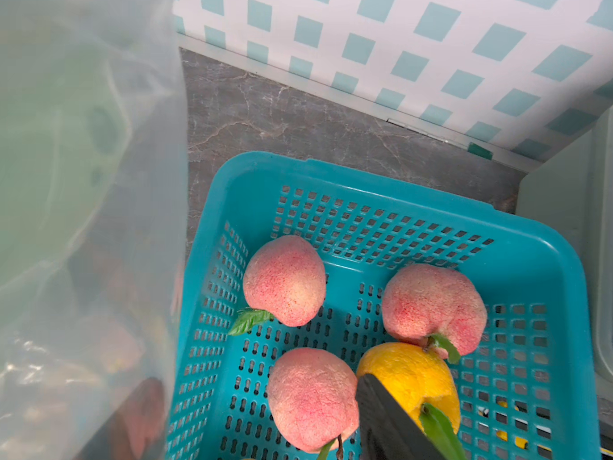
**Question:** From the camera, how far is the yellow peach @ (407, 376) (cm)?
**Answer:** Measured from the camera, the yellow peach @ (407, 376) is 23.8 centimeters away.

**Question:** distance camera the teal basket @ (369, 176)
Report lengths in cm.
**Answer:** In camera coordinates, the teal basket @ (369, 176) has a depth of 23.3 centimeters.

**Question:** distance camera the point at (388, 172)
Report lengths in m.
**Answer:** The depth of the point at (388, 172) is 0.369 meters.

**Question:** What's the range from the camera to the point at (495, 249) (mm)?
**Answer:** The distance between the lens and the point at (495, 249) is 265 millimeters.

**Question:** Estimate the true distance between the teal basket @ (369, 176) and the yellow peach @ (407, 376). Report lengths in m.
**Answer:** distance from the teal basket @ (369, 176) to the yellow peach @ (407, 376) is roughly 0.142 meters

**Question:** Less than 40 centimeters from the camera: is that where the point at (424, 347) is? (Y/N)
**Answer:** Y.

